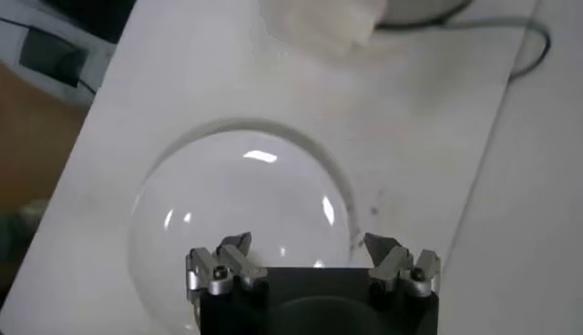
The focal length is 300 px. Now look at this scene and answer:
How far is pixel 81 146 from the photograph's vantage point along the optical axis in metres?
0.410

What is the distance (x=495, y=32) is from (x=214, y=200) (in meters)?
0.537

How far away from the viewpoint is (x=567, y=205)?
1.712 ft

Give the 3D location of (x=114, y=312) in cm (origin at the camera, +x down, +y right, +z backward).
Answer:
(20.3, -25.5, -41.7)

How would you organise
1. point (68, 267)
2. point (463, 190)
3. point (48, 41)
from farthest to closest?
point (48, 41) → point (463, 190) → point (68, 267)

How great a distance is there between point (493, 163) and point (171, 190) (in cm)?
51.5

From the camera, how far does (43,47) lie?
0.847 meters

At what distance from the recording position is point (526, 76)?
0.505 meters

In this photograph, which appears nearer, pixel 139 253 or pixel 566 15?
pixel 139 253

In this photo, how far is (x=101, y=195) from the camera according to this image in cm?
41.3

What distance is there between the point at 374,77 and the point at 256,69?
185mm

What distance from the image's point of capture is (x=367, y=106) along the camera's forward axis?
468 mm

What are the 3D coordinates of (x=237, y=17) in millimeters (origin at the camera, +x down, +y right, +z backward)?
(-223, -85, -438)

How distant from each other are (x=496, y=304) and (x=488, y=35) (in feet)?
1.500

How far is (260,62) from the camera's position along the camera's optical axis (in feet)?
1.453

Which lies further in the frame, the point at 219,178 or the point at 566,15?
the point at 566,15

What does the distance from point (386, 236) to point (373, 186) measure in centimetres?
8.4

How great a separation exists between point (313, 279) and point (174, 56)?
1.293 feet

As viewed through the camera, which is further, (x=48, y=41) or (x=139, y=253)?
(x=48, y=41)

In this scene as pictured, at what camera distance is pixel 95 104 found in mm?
413

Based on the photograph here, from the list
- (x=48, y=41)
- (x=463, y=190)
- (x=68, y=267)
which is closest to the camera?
(x=68, y=267)

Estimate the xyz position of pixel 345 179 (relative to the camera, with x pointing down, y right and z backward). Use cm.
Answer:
(1.7, 7.9, -46.4)

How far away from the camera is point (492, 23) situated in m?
0.500
